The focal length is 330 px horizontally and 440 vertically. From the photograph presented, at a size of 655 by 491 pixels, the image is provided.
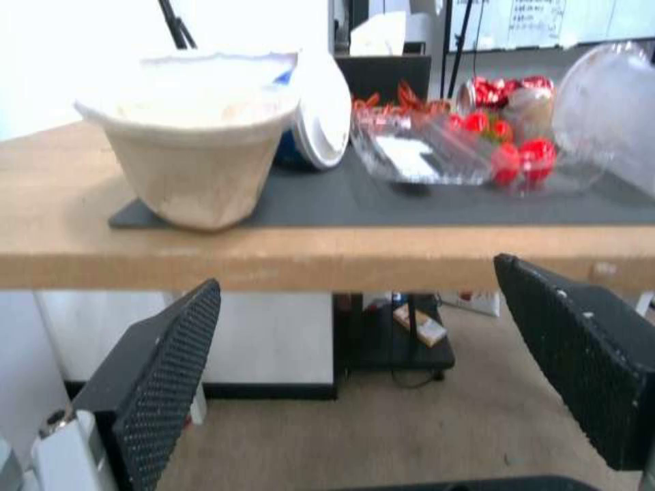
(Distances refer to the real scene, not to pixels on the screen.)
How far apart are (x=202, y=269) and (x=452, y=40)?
2565 mm

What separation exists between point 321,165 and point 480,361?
3.628 feet

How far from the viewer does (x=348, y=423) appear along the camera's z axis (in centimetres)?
101.1

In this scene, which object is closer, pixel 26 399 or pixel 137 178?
pixel 137 178

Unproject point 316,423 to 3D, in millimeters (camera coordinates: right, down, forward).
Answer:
(-48, 394, 1013)

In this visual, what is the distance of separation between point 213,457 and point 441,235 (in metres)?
0.934

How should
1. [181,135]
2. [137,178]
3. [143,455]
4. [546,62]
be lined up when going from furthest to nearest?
[546,62] → [137,178] → [181,135] → [143,455]

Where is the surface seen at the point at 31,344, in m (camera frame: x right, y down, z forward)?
(-0.858, 0.201, 0.942)

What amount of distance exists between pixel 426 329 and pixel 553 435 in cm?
42.2

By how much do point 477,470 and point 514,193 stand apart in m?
0.828

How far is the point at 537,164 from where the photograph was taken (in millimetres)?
261

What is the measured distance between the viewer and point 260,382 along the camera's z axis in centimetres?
107.0

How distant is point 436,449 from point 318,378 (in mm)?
374

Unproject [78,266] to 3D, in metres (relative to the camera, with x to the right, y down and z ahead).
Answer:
(-0.159, 0.007, 0.207)

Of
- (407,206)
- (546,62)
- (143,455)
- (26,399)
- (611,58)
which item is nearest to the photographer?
(143,455)

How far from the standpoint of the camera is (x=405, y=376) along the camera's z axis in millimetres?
1153

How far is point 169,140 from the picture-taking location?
0.540 ft

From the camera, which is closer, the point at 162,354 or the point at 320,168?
the point at 162,354

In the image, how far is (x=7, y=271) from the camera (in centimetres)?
20.9

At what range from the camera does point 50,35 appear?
0.737m

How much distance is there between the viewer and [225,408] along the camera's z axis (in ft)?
3.486

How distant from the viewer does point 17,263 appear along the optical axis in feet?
0.679
